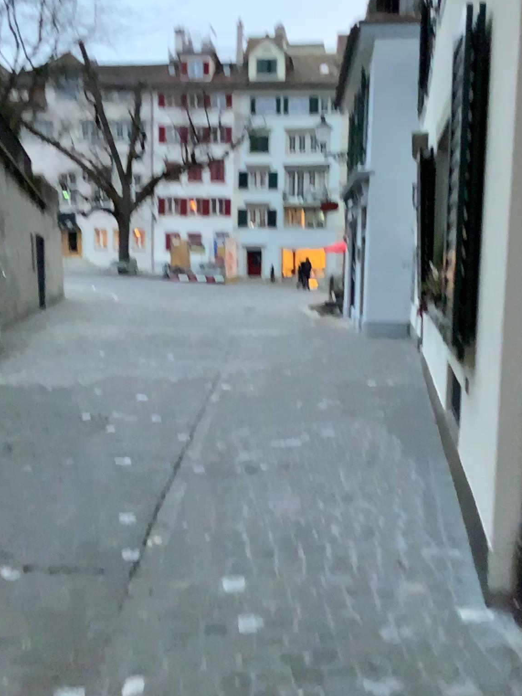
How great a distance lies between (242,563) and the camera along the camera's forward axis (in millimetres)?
3077

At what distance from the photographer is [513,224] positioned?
2.54m

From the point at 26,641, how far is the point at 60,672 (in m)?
0.25

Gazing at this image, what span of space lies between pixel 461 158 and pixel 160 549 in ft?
7.15

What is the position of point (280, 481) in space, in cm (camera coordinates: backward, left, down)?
(-406, -11, 74)

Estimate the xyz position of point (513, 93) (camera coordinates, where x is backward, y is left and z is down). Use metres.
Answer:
(-2.44, -0.86, -0.87)

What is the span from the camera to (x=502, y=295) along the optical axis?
2591mm

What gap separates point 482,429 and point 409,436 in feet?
5.86

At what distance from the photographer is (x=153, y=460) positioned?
433 centimetres

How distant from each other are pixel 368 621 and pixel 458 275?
152 centimetres

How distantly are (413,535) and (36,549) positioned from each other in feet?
5.55

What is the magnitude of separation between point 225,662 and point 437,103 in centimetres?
256

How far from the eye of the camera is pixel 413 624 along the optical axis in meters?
2.51

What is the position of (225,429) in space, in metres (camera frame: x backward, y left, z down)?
(-4.69, 0.23, 0.52)

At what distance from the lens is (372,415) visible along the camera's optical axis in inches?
188

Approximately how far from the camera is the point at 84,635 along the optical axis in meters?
2.54

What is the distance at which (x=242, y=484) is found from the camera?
4.03 metres

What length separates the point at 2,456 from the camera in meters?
4.17
